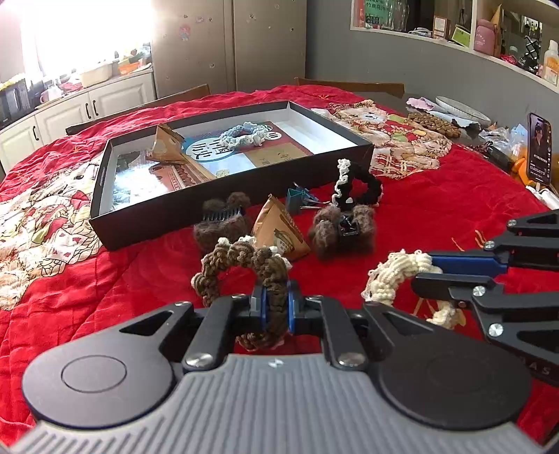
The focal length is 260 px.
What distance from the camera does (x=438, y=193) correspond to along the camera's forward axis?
0.287 m

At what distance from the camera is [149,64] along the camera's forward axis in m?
1.370

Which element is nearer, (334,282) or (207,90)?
(334,282)

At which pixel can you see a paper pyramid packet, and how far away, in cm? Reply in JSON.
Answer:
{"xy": [279, 232], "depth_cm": 19.1}

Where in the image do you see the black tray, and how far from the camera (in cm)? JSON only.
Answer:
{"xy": [157, 212], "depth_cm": 21.4}

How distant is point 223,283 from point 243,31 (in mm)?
1468

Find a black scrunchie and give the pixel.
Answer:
(360,187)

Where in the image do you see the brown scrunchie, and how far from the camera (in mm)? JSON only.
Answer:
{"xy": [242, 262], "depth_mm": 148}

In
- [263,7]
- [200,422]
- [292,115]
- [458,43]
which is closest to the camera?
[200,422]

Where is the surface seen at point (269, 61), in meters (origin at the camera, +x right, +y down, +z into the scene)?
(-0.044, -0.947, 1.325)

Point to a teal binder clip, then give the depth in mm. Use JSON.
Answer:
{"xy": [297, 199], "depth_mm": 244}

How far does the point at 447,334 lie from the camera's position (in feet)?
0.203

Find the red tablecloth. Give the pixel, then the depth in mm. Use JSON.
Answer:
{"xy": [436, 216], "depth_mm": 251}

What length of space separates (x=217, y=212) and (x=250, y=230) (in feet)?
0.113

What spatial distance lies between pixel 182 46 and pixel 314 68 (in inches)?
32.90

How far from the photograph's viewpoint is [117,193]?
0.891ft

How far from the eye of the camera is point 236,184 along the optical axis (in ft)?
0.779

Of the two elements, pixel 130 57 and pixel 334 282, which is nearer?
pixel 334 282

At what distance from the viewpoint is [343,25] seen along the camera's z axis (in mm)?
1103

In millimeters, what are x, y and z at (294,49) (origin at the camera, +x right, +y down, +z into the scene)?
(106, -1056, 1335)

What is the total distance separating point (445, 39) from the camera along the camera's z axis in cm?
71.6

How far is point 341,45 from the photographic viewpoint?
118.7 cm

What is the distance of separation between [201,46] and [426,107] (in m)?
1.140
